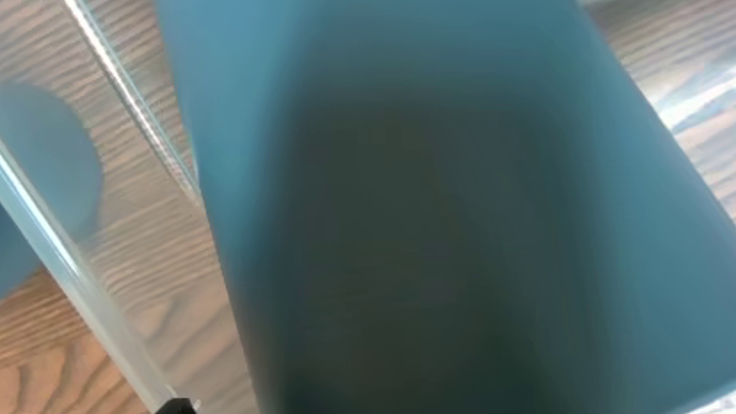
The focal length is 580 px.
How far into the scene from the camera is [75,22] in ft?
0.682

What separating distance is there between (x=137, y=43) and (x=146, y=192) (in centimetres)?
5.9

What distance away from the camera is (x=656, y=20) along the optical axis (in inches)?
7.76

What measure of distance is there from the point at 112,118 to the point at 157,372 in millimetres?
118

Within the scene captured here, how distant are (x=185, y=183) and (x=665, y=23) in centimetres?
17.8

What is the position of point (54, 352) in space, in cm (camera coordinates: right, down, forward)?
(-14.9, 6.9, 25.8)

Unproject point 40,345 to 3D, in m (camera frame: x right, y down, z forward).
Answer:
(-0.156, 0.066, 0.258)

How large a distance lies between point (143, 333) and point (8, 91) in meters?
0.116

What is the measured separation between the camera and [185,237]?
9.20 inches

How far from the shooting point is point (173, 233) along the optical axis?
233 millimetres

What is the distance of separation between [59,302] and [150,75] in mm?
116

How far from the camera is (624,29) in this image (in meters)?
0.199

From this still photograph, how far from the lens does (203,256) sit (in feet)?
0.774

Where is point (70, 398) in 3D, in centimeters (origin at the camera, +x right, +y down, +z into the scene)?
(-14.6, 9.4, 26.7)

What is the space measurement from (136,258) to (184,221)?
0.030 m

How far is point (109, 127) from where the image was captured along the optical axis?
8.67 inches

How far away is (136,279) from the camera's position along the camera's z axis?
242 millimetres

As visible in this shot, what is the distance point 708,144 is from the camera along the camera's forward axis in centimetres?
21.1
